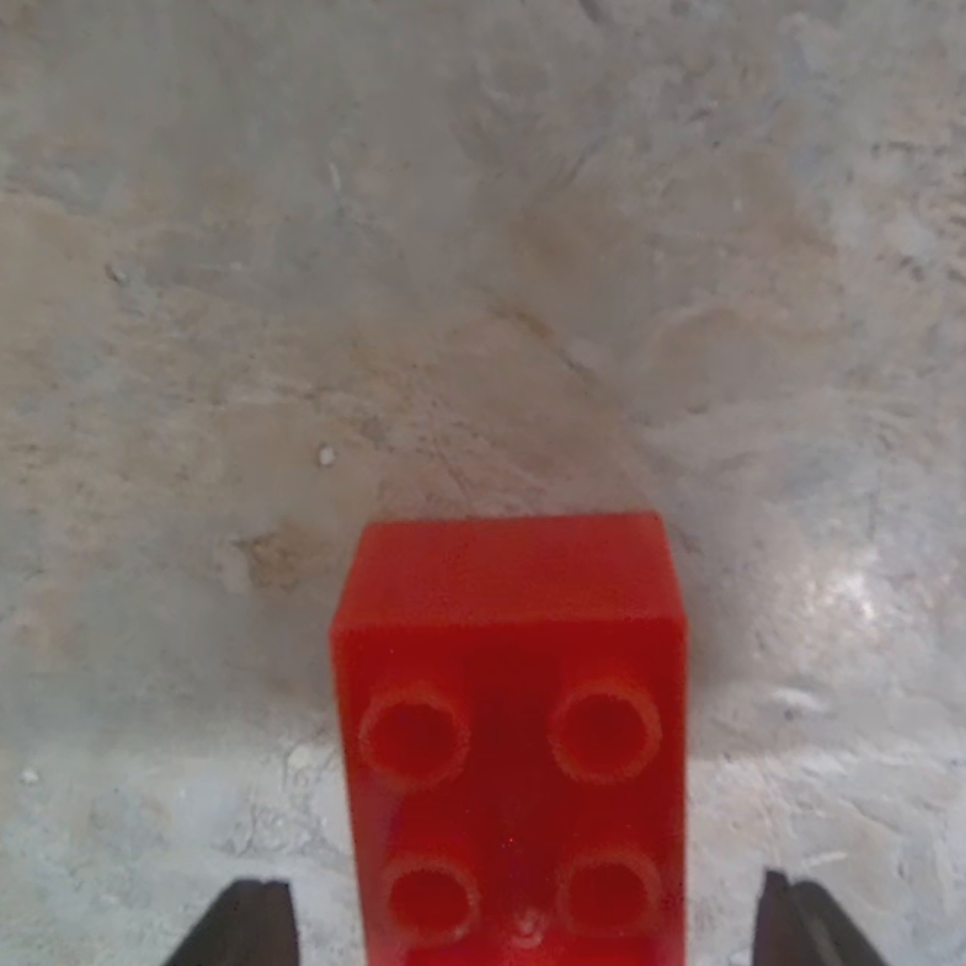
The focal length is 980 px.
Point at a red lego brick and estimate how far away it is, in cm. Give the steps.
Location: (518, 851)
Endpoints: (355, 852), (684, 852)
Apparent span = 684 − 355 = 329 px
True span ≈ 3.0 cm
Distance from the camera = focal length × true span ÷ apparent span = 980 × 3.0 ÷ 329 = 8.9 cm
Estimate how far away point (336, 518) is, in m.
0.097
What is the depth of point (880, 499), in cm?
9.7
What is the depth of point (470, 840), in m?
0.087
